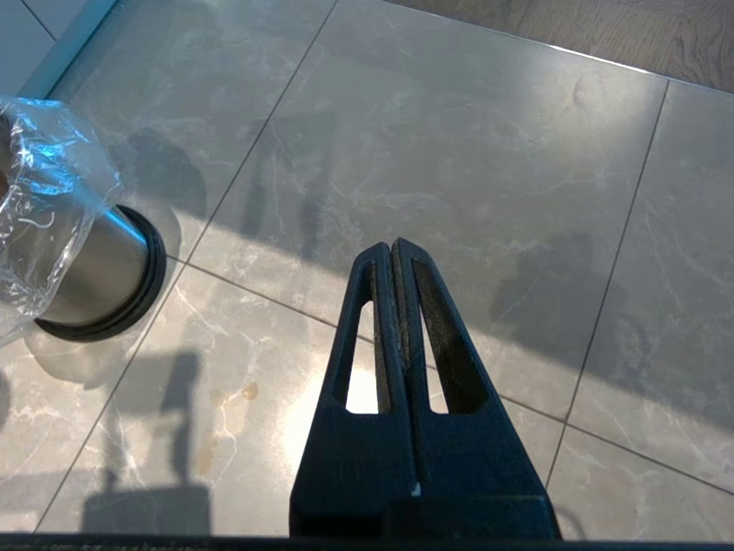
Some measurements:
Can you tell how far the point at (377,151) is from the camera? No need to be exact. Tell me briefly.
Answer:
About 755 millimetres from the camera.
Can you tell how far the point at (377,208) is from the camera? No need to be exact. Tell me briefly.
Answer:
About 725 millimetres from the camera.
Can you tell how far the point at (631,100) is from the camera? No need to be exact. Tell me briefly.
Answer:
About 749 millimetres from the camera.
Can you tell how far the point at (549,200) is from the camera? No need to be exact. Tell me briefly.
Answer:
About 706 millimetres from the camera.
Can you tell how far the point at (589,418) is from the camera? No need to be exact. Tell me briefly.
Answer:
About 610 millimetres from the camera.
Can you tell how far the point at (542,255) is from the camera? No need to be exact. Tell me briefly.
Answer:
About 681 millimetres from the camera.
From this vantage point, how far off is the point at (620,409)? No need to be exact. Tell me briefly.
Answer:
612 millimetres, roughly.
Distance from the point at (589,418) to the point at (549,200)? No need to be exact. Tell me briefly.
Answer:
Just about 299 millimetres.
